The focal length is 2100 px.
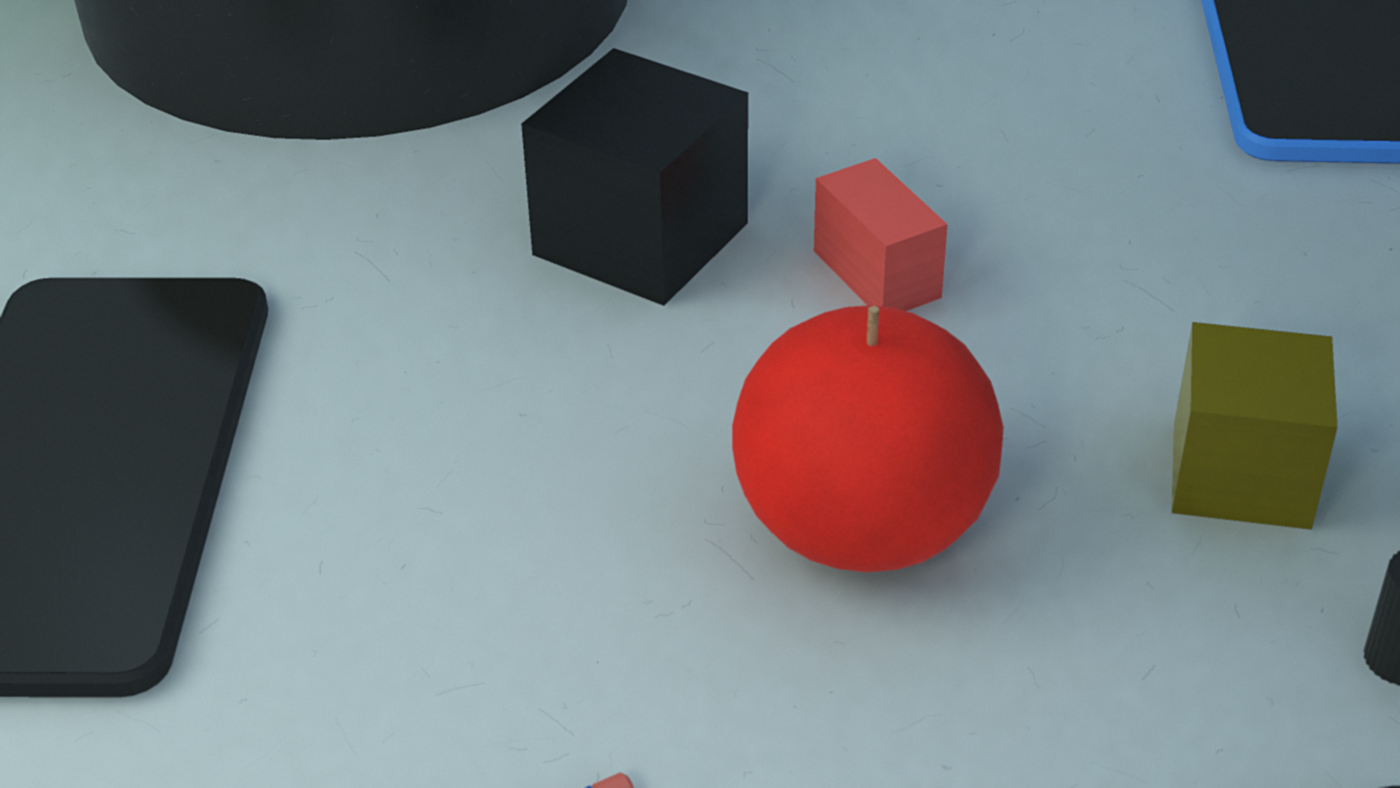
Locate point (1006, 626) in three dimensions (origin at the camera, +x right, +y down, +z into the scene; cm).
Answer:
(7.5, 5.7, 51.3)

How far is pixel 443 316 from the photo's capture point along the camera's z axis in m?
0.607

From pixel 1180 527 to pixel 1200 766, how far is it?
78 millimetres

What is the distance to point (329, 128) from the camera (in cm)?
67.3

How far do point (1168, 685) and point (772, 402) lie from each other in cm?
11.6

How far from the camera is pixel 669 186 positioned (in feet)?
1.922

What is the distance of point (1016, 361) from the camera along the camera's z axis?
588 millimetres

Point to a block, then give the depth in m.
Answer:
(1254,425), 0.518 m

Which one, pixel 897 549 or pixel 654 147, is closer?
pixel 897 549

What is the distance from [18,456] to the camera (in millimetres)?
552

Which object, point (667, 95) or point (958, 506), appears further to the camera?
point (667, 95)

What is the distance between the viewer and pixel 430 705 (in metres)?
0.497

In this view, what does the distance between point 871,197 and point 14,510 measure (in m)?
0.250

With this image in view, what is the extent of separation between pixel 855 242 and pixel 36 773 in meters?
0.265

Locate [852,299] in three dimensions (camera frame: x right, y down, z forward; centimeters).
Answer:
(4.4, -2.7, 61.0)

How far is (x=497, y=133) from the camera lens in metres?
0.677

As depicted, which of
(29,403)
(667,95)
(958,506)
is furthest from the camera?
(667,95)

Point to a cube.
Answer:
(637, 174)

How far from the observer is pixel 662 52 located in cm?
71.3
